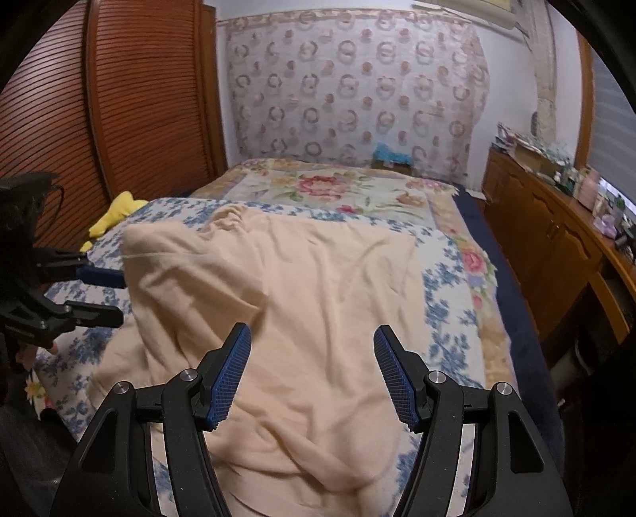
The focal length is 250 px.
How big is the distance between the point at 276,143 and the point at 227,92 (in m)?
0.724

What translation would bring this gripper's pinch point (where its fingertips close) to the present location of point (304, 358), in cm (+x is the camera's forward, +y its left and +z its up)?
(7.5, 0.7, -4.6)

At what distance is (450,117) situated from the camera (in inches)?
58.10

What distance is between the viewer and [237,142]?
2129 mm

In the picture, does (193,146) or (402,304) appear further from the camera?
(193,146)

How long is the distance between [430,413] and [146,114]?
1.263 m

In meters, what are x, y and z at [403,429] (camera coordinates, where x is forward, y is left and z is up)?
(0.153, -0.073, -0.131)

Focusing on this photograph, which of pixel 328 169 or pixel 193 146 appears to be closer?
pixel 193 146

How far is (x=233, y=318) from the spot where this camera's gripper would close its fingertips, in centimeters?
8.5

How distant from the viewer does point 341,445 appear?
132 millimetres

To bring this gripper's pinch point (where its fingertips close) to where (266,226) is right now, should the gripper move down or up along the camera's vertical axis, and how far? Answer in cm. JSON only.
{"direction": "up", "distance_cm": 9.3}

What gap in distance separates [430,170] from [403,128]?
42.2 centimetres

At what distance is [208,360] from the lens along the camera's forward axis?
83 mm

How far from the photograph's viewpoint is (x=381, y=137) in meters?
1.801

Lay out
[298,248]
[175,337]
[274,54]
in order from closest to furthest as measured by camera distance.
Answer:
1. [175,337]
2. [298,248]
3. [274,54]

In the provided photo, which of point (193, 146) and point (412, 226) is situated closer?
point (412, 226)

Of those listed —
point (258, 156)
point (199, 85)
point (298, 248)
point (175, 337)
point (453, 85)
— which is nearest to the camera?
point (175, 337)

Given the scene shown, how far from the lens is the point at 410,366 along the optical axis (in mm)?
80

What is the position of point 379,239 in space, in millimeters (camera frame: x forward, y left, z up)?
(328, -93, 34)

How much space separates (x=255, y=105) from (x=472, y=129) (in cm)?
190.4

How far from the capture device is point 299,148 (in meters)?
2.041

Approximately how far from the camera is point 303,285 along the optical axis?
27.5cm

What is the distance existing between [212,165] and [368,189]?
3.088ft

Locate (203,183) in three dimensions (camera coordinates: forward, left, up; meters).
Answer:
(1.293, 0.633, 0.475)

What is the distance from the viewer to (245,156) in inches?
86.53

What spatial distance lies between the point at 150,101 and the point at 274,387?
1225 mm

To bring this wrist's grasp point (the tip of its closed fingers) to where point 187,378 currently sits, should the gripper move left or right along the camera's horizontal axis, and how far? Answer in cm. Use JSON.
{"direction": "left", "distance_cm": 4.3}
